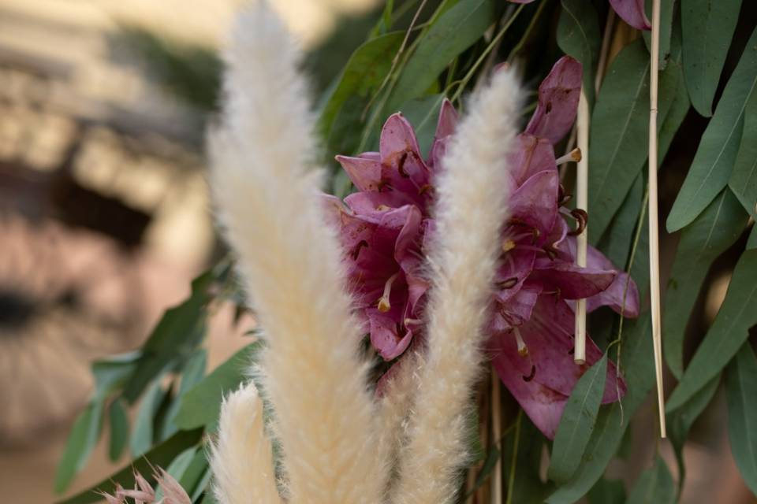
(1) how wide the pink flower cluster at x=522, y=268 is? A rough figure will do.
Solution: about 0.22m
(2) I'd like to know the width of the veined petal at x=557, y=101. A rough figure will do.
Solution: about 0.03m
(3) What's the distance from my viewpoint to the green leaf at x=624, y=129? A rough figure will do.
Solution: about 0.91m
